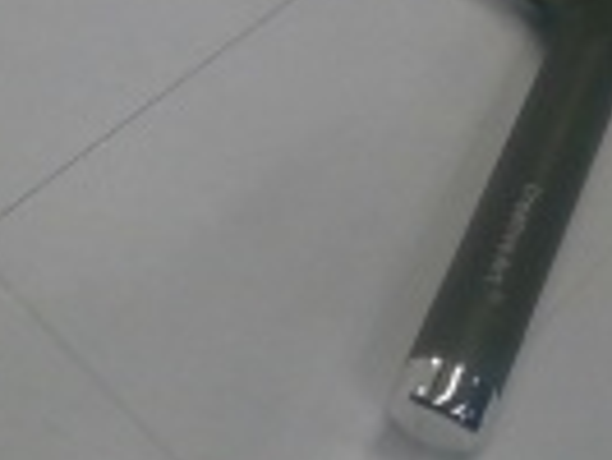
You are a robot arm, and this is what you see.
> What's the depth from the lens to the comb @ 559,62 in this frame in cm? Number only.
22.6
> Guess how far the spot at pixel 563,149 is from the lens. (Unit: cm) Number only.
21.2
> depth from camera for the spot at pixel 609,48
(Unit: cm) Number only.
22.8
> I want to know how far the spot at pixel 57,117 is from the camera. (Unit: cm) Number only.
21.3
